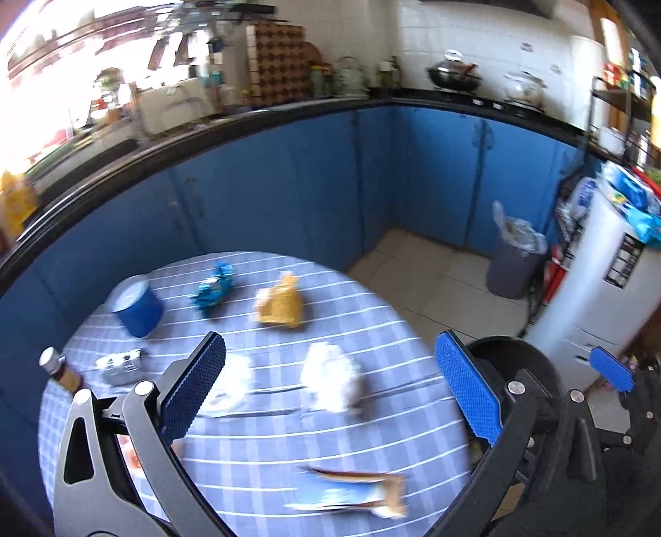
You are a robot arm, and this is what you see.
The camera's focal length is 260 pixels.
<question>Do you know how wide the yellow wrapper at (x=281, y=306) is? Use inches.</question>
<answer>2.2 inches</answer>
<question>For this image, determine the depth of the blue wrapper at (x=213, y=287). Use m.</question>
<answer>0.308 meters</answer>
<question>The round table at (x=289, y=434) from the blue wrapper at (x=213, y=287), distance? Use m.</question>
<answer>0.206 meters</answer>
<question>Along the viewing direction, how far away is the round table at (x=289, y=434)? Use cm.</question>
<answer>18.7 centimeters</answer>
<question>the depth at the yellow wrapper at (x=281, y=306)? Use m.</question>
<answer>0.274 meters</answer>
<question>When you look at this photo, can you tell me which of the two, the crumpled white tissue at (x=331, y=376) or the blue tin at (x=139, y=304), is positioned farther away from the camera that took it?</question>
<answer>The blue tin</answer>
